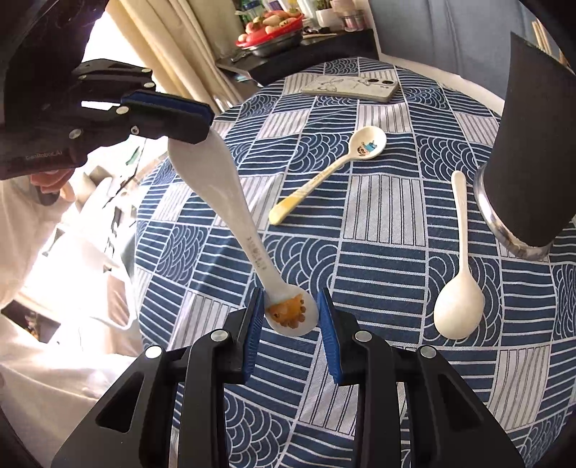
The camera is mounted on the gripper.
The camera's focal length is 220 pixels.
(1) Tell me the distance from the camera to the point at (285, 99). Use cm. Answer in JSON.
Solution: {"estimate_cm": 35.2}
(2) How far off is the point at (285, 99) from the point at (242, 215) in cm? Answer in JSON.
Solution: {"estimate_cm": 34.0}
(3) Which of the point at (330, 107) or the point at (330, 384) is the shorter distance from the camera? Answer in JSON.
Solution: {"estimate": "point at (330, 384)"}
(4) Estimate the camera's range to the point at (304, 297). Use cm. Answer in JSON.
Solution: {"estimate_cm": 11.9}
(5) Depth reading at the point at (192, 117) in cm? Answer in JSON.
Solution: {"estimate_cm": 9.5}
